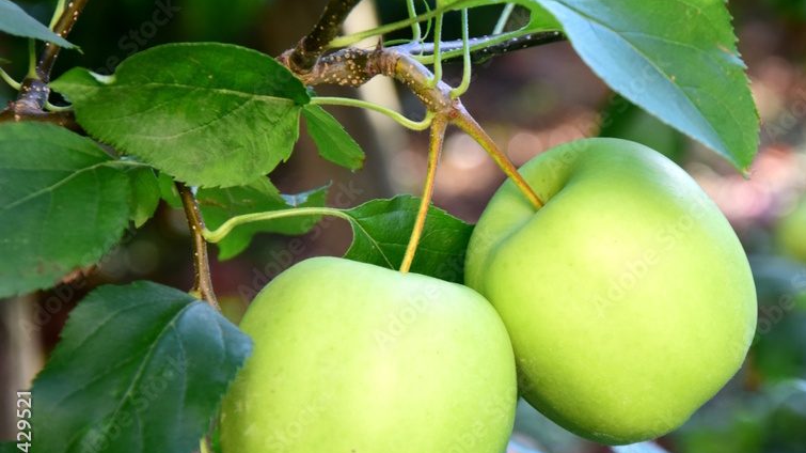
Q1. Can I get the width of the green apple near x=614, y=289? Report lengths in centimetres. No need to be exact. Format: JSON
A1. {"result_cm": 7}

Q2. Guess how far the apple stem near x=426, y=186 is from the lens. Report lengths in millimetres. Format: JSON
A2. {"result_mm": 356}

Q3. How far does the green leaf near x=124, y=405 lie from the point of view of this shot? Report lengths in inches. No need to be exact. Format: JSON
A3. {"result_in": 13}

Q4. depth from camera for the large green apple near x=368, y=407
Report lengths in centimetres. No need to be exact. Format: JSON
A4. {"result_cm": 33}

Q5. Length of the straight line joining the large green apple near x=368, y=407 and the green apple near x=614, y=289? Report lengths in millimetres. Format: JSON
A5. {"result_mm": 67}

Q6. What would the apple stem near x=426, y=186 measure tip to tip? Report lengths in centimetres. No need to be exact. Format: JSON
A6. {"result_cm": 4}

